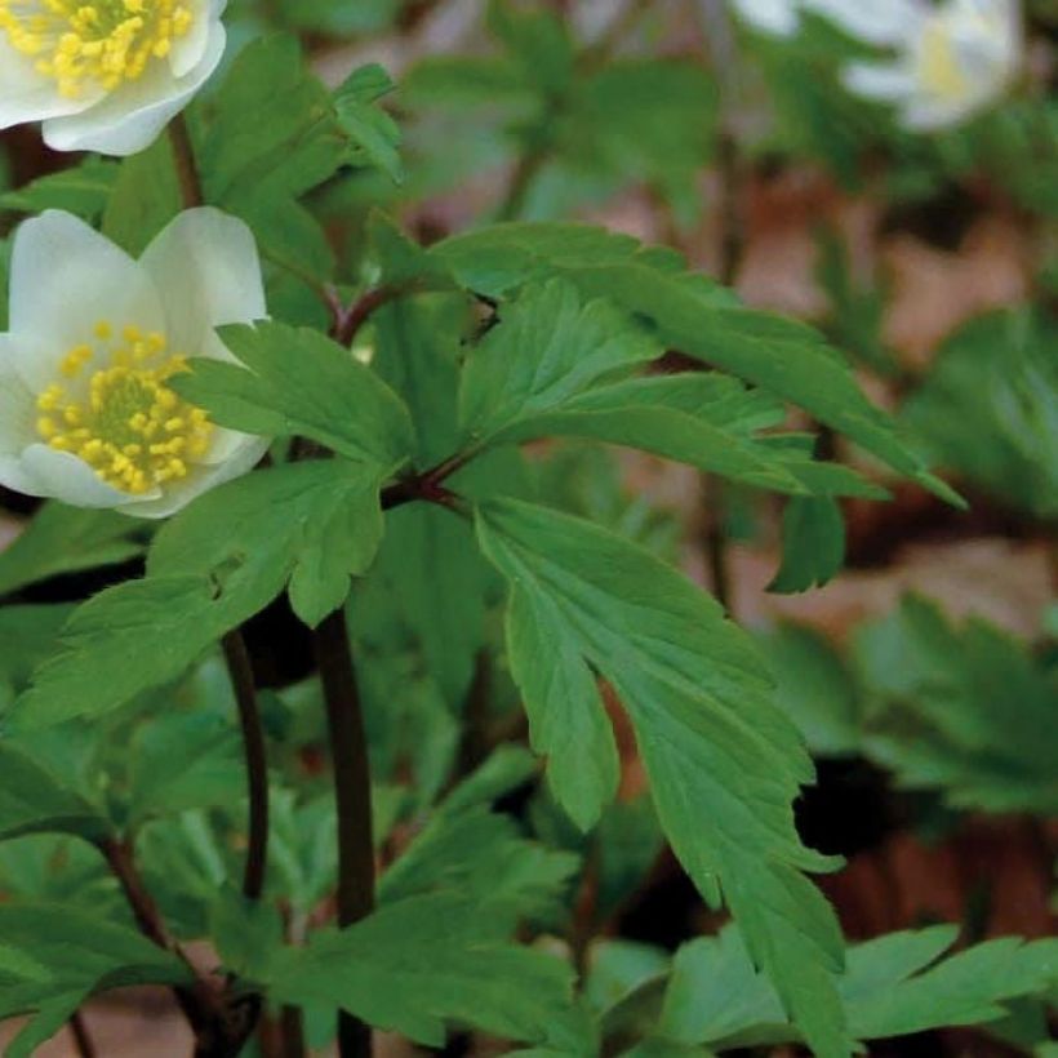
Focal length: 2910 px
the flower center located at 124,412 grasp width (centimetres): 1.5
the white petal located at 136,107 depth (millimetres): 254
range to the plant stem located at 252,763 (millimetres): 265
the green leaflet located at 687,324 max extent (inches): 2.0
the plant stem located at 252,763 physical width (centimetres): 0.2
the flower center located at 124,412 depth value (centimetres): 26.0
